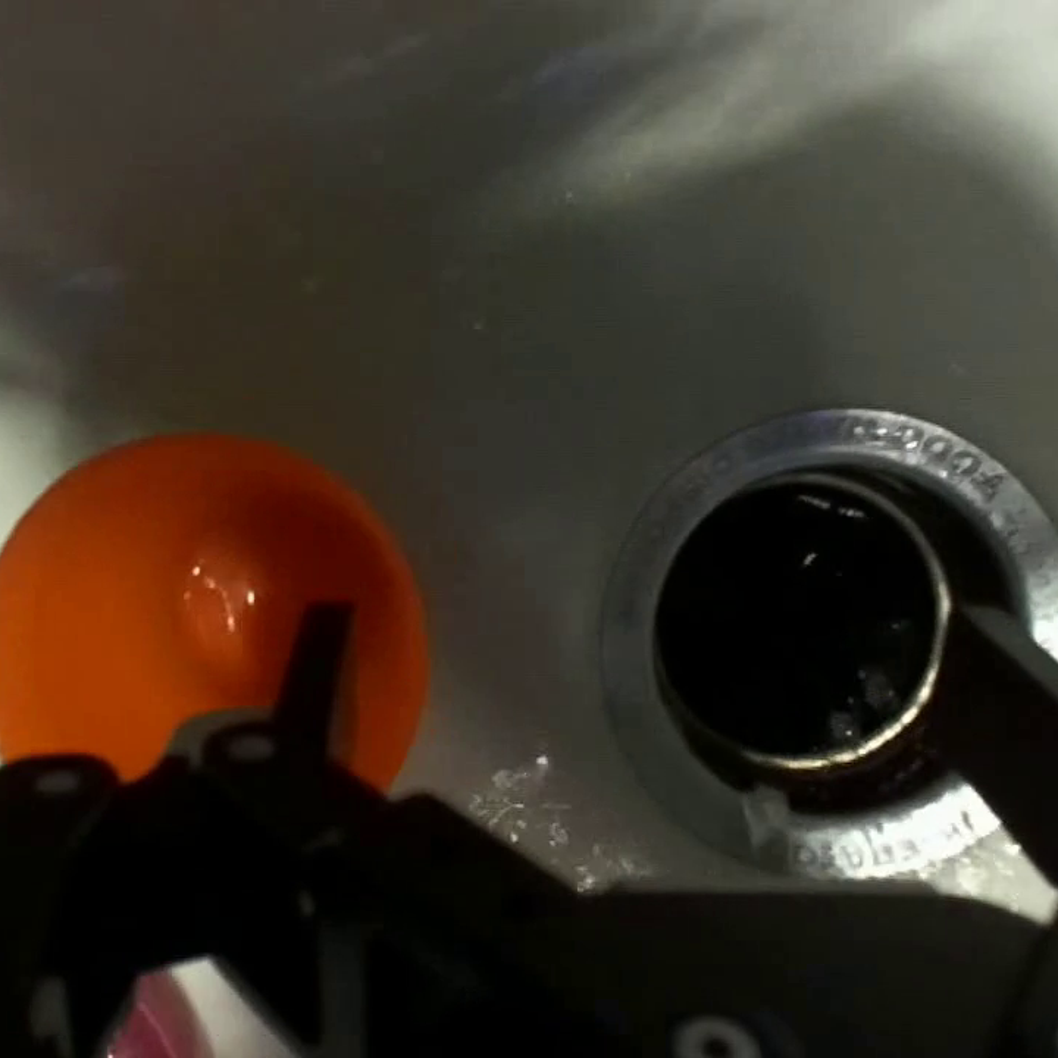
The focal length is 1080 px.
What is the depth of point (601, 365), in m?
0.26
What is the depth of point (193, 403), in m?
0.27
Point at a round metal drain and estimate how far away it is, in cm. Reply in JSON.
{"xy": [904, 835], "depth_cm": 25.9}
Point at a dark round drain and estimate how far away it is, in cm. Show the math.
Pixel: (800, 619)
Endpoints: (746, 756), (857, 484)
Size in pixels = sqrt((857 - 746)^2 + (756 - 484)^2) = 294 px
True size ≈ 7.2 cm
Distance = focal length * true size / size in pixels = 1080 * 7.2 / 294 = 26.4 cm
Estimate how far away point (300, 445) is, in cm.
26.5
